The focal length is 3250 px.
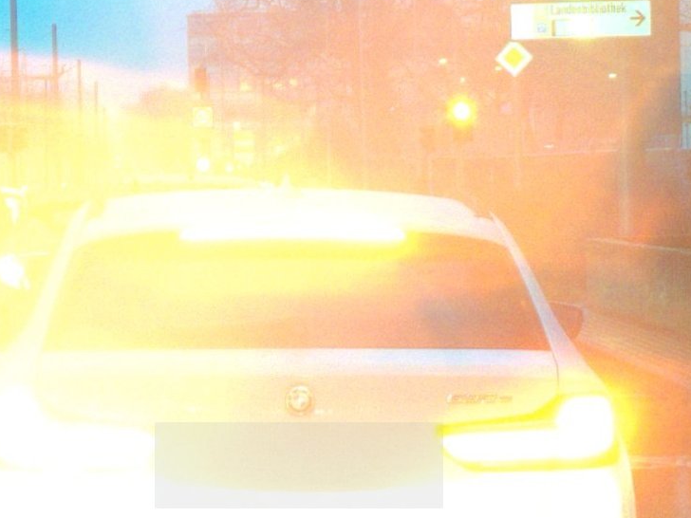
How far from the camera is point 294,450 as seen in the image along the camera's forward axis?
7.88m

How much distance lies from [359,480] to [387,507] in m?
0.10

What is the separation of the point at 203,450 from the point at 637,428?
1.05 m

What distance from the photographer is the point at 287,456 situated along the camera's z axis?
7881 millimetres

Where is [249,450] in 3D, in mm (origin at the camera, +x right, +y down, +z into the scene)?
(-235, 461, 7892)

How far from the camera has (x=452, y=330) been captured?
791 centimetres

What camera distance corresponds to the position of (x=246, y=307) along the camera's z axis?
791 cm

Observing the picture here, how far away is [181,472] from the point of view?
7845 mm

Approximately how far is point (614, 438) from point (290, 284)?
875 mm

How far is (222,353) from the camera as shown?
790cm

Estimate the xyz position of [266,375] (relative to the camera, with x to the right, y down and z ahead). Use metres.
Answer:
(-0.19, 0.28, 7.91)

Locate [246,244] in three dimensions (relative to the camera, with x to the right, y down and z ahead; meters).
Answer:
(-0.25, -0.04, 8.14)

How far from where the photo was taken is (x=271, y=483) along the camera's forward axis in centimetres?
783

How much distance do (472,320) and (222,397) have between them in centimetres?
63

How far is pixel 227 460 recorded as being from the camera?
25.9 feet

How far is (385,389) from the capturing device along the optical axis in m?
7.87

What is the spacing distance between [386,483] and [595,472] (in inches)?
20.0

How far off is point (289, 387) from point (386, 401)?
0.24m
